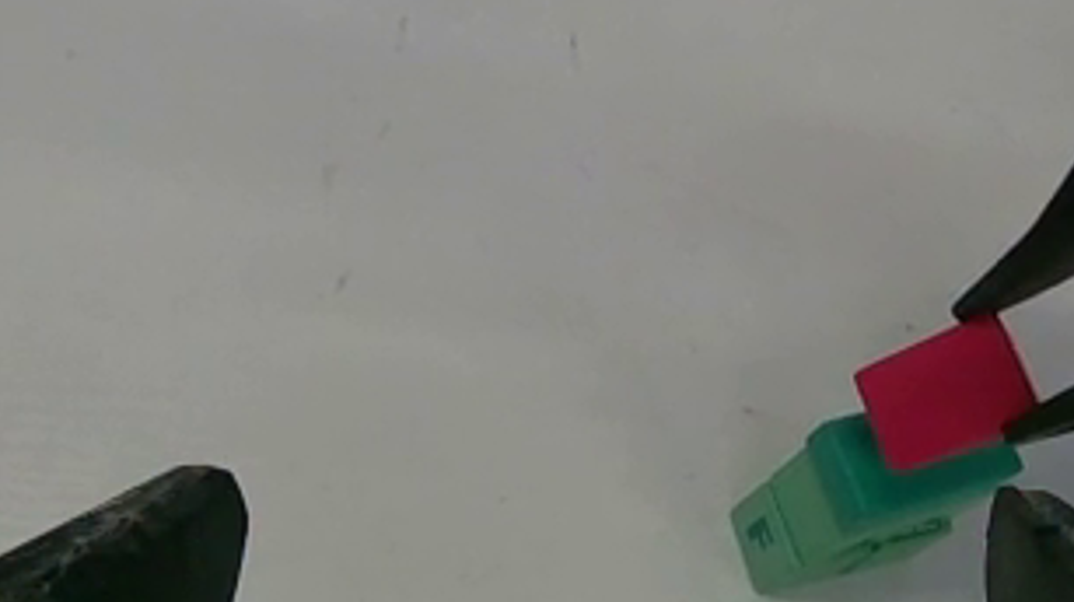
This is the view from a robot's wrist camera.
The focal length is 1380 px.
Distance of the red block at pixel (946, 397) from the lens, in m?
0.359m
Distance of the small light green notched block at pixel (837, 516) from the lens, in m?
0.392m
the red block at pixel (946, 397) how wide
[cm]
4.2cm
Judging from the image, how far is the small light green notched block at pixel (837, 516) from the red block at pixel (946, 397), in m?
0.054m
